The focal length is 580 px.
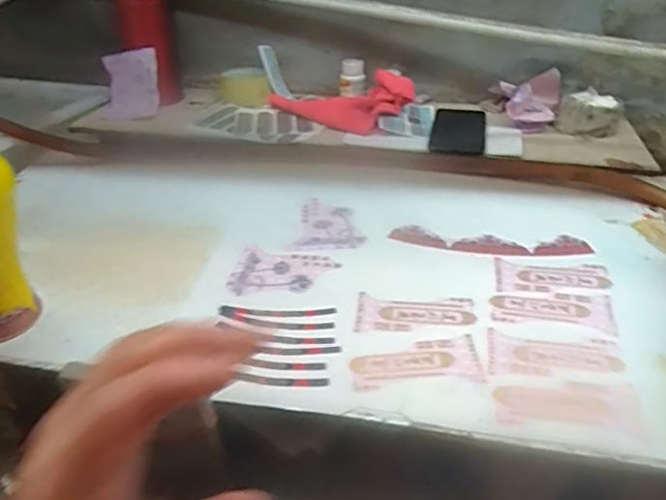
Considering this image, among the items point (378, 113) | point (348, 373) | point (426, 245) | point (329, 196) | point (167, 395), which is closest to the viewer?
point (167, 395)

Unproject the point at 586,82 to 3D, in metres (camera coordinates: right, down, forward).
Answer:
(0.388, -0.256, 0.888)

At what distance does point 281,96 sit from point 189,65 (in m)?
0.172

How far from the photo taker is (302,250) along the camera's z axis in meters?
0.629

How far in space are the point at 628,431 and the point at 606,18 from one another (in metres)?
0.642

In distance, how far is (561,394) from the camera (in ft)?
1.504

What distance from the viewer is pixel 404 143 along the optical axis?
31.42 inches

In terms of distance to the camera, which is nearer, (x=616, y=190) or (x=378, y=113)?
(x=616, y=190)

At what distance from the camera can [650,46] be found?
777 mm

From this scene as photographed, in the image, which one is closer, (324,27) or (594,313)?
(594,313)

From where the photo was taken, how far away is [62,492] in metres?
0.193

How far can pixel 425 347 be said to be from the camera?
505 mm

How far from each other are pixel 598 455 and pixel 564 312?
15.5 centimetres

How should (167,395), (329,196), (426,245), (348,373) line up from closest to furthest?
(167,395)
(348,373)
(426,245)
(329,196)

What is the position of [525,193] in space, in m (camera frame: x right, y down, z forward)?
(0.230, -0.068, 0.694)

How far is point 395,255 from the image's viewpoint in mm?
619

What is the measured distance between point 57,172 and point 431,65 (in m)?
0.582

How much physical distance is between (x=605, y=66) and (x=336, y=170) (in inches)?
17.74

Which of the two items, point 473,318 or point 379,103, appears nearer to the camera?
point 473,318

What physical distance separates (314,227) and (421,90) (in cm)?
41.9

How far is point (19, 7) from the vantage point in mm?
874

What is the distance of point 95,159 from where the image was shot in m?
0.840

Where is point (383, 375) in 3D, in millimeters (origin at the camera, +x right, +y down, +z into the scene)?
(42, 104, 482)
